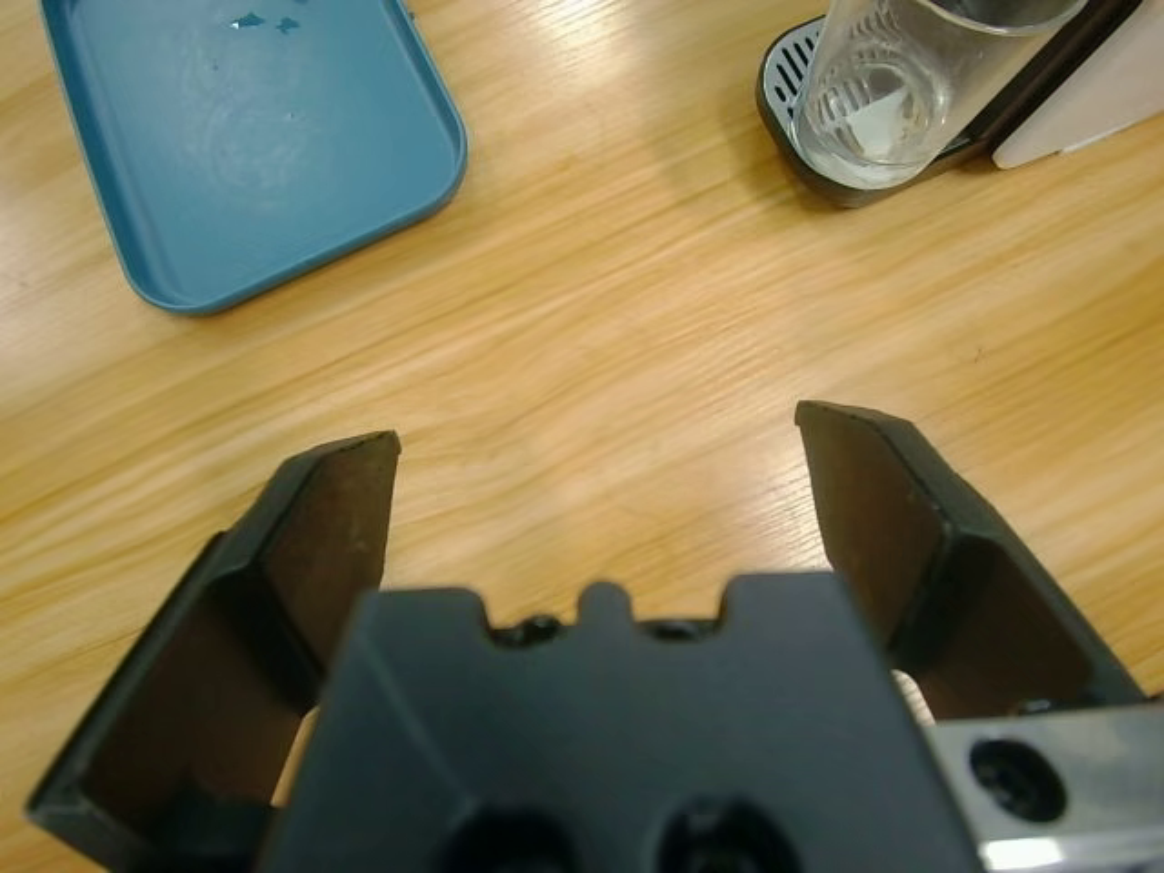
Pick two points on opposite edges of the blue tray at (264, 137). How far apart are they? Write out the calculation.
Actual size ≈ 17.2 cm
Edge pixels: (89, 168), (427, 55)
Size in the image = √((427 - 89)² + (168 - 55)²) = 356 px
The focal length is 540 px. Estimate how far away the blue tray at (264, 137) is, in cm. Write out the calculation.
Distance from the camera = focal length × actual size / size in the image = 540 × 17.2 / 356 = 26.1 cm
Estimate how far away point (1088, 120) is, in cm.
23.4
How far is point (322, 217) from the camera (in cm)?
25.5
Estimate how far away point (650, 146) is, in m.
0.261
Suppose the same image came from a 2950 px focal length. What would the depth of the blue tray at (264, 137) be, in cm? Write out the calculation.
Distance from the camera = focal length × actual size / size in the image = 2950 × 17.2 / 356 = 142.5 cm
